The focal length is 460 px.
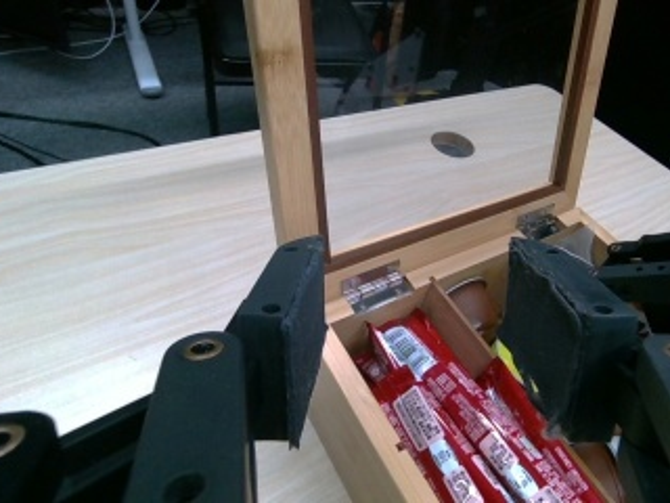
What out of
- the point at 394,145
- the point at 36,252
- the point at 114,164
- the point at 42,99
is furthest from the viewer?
the point at 42,99

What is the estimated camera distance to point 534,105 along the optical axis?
0.272 meters

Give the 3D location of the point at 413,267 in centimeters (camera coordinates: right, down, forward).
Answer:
(4.6, 0.9, 26.0)

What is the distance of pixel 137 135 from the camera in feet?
4.687

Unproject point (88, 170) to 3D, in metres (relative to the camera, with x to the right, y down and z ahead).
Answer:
(-0.201, -0.067, 0.394)

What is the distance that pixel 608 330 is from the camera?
0.222 ft

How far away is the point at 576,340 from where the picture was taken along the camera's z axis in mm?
70

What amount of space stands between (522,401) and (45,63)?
189.8 centimetres

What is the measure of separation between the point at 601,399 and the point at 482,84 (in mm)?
211

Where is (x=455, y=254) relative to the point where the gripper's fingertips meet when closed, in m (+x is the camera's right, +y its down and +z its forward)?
(0.053, -0.006, 0.161)

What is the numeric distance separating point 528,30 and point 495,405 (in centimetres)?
20.3

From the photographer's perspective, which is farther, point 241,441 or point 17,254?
point 17,254

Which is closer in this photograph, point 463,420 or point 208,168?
point 463,420

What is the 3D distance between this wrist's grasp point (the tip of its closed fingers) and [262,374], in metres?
0.049

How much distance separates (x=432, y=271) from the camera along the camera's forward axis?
0.262m

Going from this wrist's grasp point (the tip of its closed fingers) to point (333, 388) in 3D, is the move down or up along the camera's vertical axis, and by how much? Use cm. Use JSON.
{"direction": "down", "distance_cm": 5.8}

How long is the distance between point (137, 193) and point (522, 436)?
332mm

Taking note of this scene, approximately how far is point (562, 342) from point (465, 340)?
0.169 metres

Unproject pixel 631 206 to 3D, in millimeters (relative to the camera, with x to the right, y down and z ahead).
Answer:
(318, -48, 457)

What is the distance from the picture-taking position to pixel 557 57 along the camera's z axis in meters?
0.264

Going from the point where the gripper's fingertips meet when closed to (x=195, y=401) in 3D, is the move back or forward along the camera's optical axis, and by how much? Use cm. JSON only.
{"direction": "back", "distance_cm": 5.1}

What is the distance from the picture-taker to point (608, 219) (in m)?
0.437

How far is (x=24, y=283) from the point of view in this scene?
0.313 m

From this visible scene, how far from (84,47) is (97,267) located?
68.38 inches

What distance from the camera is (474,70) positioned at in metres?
0.235

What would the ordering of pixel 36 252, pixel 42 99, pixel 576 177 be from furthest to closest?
1. pixel 42 99
2. pixel 36 252
3. pixel 576 177
